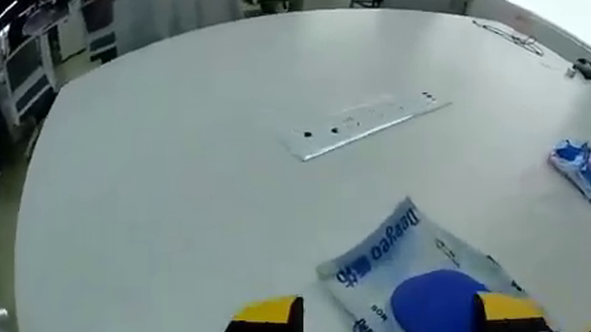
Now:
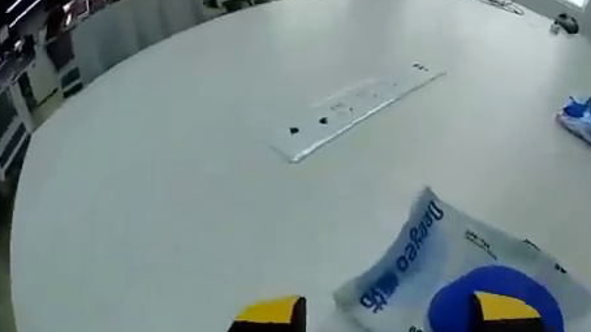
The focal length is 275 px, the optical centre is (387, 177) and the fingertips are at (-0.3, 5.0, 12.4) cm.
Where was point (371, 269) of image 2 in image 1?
[349, 252]
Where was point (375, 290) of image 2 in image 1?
[350, 270]
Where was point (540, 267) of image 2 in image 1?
[498, 281]
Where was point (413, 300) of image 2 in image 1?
[380, 284]
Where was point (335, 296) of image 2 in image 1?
[317, 269]
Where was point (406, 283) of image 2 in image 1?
[377, 269]
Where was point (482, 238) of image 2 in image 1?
[449, 247]
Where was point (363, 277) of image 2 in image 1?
[341, 258]
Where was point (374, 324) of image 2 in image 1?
[344, 297]
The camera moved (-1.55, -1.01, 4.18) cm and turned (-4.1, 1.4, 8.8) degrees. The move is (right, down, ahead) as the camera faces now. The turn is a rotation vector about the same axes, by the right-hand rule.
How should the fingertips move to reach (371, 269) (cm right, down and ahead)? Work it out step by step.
In image 1: (349, 252)
Lens distortion: small
Corrected for the turn = (349, 252) rotated by (4.1, -1.4, -8.8) degrees = (353, 237)
Disparity in y = 237 - 269 = -32 px
Pixels from centre = 237 - 177 = 60 px
Depth = (focal length * move down - pixels from centre * move ahead) / disparity = (275 * (-1.01) - 60 * 4.18) / (-32) = (-277.75 - 250.8) / (-32) = -528.55 / (-32) = 16.5 cm
Right of the camera ~ -1.0 cm
Down from the camera ~ 5.8 cm
Offset = (right, down, depth) - fingertips = (-1.0, 5.8, 16.5) - (-0.3, 5.0, 12.4) = (-0.7, 0.8, 4.1) cm
Between the fingers? no
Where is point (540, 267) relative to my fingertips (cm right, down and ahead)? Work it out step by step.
In image 1: (498, 281)
Lens distortion: too large to triangulate
Depth by eye ~ 18.3 cm
Right of the camera ~ 12.0 cm
Down from the camera ~ 7.1 cm
Offset = (right, down, depth) - fingertips = (12.0, 7.1, 18.3) - (-0.3, 5.0, 12.4) = (12.3, 2.1, 5.9) cm
Between the fingers? no
